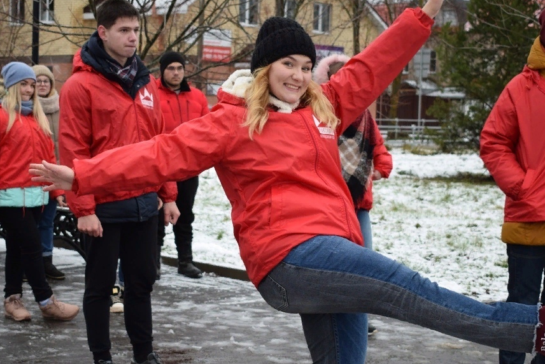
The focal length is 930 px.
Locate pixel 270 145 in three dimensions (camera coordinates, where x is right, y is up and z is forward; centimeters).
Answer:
(-1, 14, 356)

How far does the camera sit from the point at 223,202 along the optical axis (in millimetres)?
14884

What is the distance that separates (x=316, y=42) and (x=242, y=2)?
45.6 feet

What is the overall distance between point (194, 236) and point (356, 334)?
806cm

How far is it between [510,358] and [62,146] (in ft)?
8.84

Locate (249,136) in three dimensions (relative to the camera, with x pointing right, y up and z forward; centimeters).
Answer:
(-9, 17, 353)

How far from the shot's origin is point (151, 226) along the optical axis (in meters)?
5.42

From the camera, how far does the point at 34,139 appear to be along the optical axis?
763cm

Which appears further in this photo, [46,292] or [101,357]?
[46,292]

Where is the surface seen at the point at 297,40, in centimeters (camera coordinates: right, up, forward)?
(10, 56, 374)

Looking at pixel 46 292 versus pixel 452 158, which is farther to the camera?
pixel 452 158

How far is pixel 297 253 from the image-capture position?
3404mm

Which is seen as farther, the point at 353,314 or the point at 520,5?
the point at 520,5

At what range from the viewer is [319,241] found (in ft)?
11.2

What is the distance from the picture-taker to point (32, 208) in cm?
735

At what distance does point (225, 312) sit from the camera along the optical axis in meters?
7.66

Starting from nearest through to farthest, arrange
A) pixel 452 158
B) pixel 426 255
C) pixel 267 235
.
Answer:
1. pixel 267 235
2. pixel 426 255
3. pixel 452 158

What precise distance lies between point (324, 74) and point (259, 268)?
3446mm

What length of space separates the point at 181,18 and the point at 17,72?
8.65m

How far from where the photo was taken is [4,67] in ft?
25.6

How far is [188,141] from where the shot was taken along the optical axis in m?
3.56

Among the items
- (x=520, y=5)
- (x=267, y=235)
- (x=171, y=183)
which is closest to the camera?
(x=267, y=235)

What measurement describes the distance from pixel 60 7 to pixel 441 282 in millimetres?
22735
